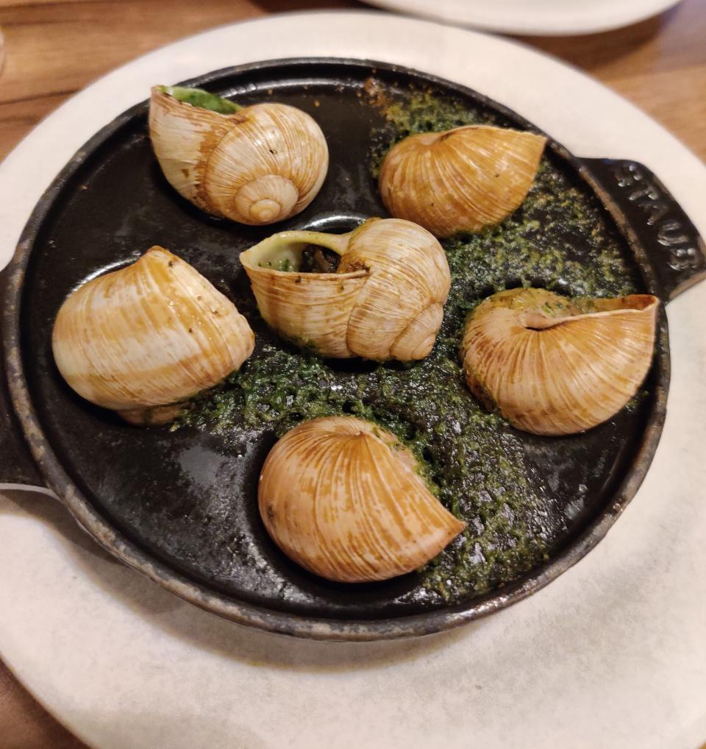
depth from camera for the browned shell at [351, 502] 0.143 m.
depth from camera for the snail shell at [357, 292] 0.158 m.
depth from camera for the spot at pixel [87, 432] 0.161 m.
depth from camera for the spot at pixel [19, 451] 0.154 m.
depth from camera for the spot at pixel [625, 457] 0.170 m.
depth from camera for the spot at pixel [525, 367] 0.162 m.
